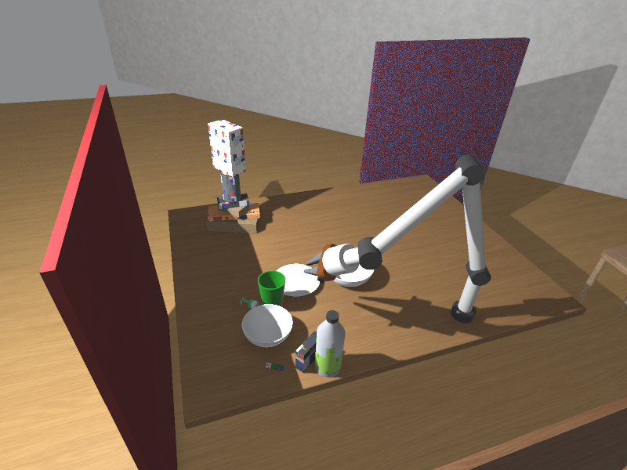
Of the cup at pixel <271, 283> and the can at pixel <230, 187>, the one nearer the lens is the cup.
Pixel <255, 197> sits deeper in the scene than the bottle at pixel <329, 345>, by two hundred centimetres.
The camera is separated from pixel <237, 198> by one hundred forty-six centimetres.
For pixel <270, 302> versus pixel <309, 395>, closer to the camera is pixel <270, 302>.
